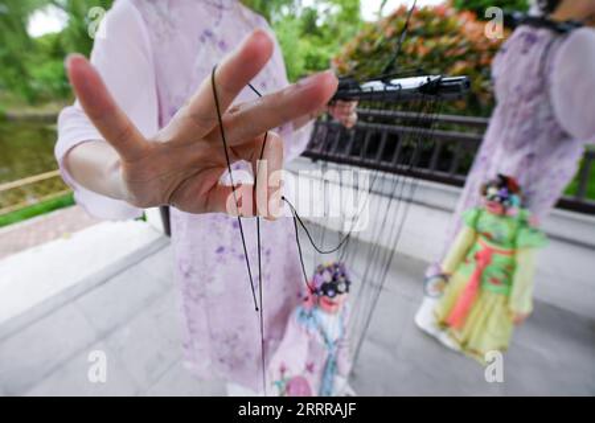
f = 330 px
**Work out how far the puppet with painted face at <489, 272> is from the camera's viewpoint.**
0.897 m

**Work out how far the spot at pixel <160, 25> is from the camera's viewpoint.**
0.448 m

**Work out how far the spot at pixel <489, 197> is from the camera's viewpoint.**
0.846 m

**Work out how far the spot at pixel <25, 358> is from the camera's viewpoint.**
0.964 m

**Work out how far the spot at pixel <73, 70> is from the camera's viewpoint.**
0.239 m

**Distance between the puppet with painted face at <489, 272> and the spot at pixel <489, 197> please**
0.211 m

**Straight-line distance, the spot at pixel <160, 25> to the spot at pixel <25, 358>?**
1.047 m

